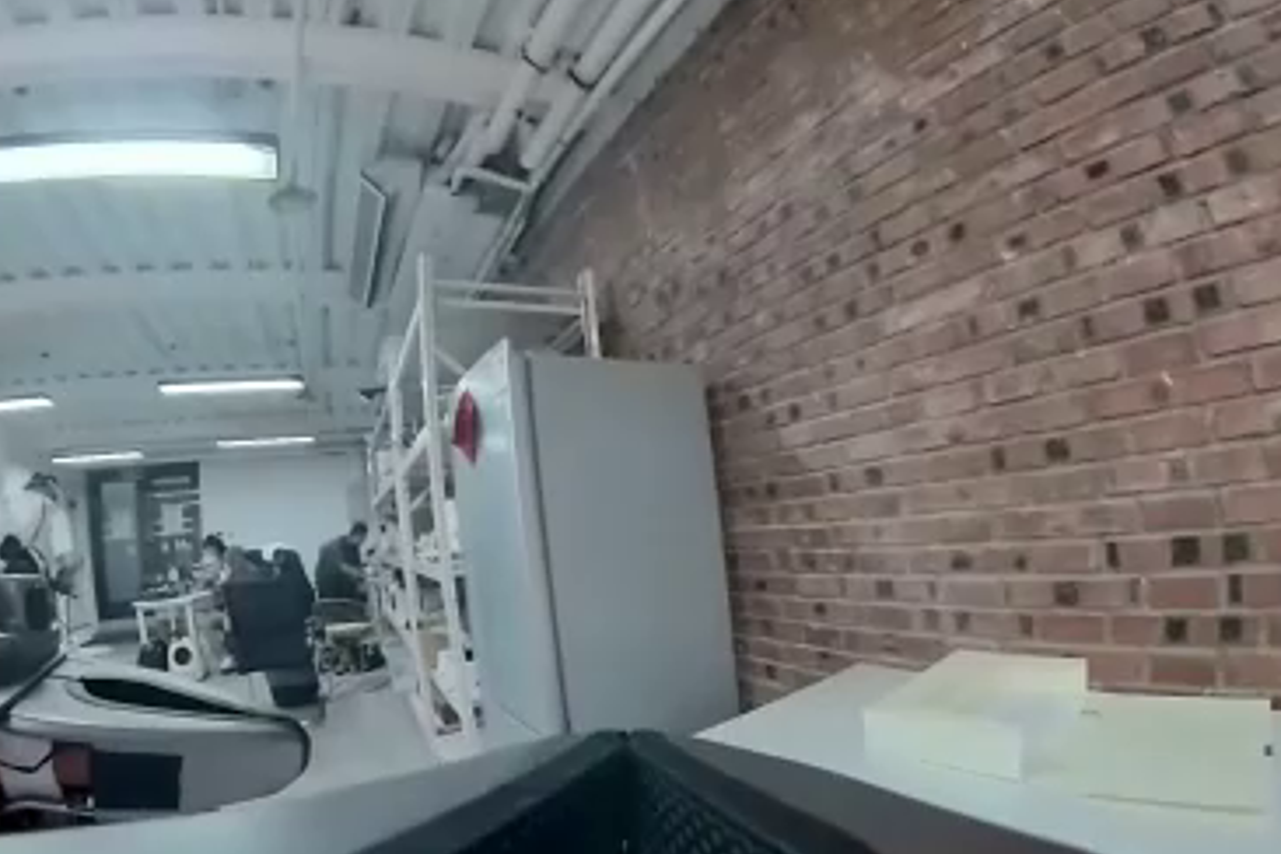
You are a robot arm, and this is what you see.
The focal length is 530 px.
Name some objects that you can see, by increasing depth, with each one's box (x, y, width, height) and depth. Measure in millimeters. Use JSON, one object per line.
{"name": "pale yellow box", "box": [861, 651, 227, 129], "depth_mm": 701}
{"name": "white refrigerator", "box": [452, 343, 286, 403], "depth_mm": 1155}
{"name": "white metal shelf", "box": [368, 256, 234, 500], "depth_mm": 2338}
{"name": "black office chair", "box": [224, 567, 98, 143], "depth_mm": 2888}

